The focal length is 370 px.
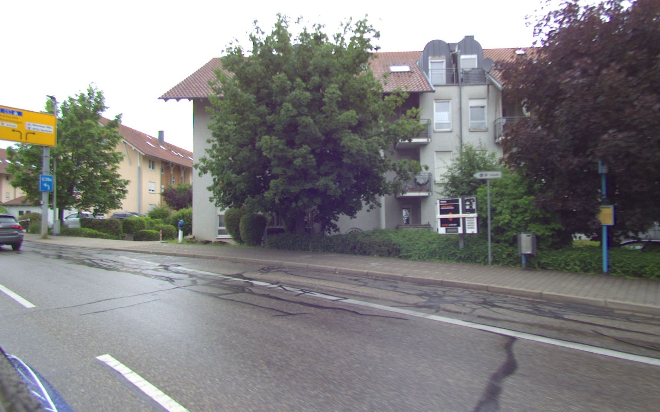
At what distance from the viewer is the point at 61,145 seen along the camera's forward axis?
967 inches

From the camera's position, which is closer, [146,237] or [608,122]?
[608,122]

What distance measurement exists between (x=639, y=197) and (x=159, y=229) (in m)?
33.6

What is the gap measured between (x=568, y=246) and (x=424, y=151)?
10.9 m

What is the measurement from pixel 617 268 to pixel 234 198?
39.9 feet

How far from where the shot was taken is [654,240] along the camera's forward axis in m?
9.46

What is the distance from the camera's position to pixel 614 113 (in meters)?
8.25

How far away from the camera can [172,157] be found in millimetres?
54273

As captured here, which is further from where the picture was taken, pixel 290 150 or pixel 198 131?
pixel 198 131

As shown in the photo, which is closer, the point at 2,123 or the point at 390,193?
the point at 390,193

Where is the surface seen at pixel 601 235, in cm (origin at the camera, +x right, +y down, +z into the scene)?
(730, 78, 986)

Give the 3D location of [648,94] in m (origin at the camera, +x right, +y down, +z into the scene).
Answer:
(7.12, -2.44, 8.17)

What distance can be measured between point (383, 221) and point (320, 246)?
22.3 feet

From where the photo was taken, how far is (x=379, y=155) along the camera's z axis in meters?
13.3

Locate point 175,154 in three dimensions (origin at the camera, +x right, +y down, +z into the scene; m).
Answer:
(-24.03, -7.77, 57.93)

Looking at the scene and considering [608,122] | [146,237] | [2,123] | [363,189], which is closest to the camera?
[608,122]

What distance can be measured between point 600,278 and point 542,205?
6.65 ft

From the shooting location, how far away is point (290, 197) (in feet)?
39.6

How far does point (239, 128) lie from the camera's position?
486 inches

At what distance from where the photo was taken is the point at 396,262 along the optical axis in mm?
11267

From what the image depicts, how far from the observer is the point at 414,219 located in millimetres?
21126

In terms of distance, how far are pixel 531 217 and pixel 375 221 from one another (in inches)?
448

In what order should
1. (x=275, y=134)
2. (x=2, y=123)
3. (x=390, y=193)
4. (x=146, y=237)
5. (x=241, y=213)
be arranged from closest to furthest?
(x=275, y=134)
(x=390, y=193)
(x=241, y=213)
(x=2, y=123)
(x=146, y=237)
